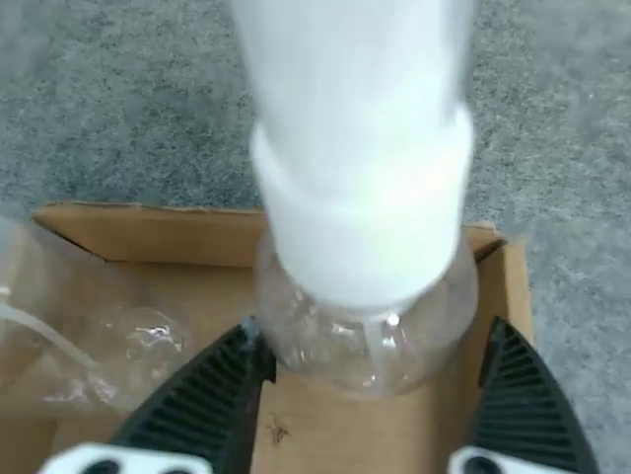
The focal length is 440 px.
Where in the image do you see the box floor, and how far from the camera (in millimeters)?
(295,434), 149 millimeters

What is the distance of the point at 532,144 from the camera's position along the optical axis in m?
0.18

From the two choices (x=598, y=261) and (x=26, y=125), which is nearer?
(x=598, y=261)

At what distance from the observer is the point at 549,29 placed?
20.1 centimetres

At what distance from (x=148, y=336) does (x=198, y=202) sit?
5.5 centimetres

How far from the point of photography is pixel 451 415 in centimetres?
14.8

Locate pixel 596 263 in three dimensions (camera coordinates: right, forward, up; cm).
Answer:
(9.9, 16.4, -0.9)

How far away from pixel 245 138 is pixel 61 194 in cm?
7.9

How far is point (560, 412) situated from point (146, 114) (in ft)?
0.62

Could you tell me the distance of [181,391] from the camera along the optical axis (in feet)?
0.28

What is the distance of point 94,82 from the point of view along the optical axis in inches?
8.03

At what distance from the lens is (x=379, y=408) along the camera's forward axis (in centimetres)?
15.0

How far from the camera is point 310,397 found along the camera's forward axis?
153mm

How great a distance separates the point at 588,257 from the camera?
16.5cm

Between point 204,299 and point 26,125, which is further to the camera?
point 26,125

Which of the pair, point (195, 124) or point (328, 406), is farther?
point (195, 124)

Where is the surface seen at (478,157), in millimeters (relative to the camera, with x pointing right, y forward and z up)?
(62, 181, 32)
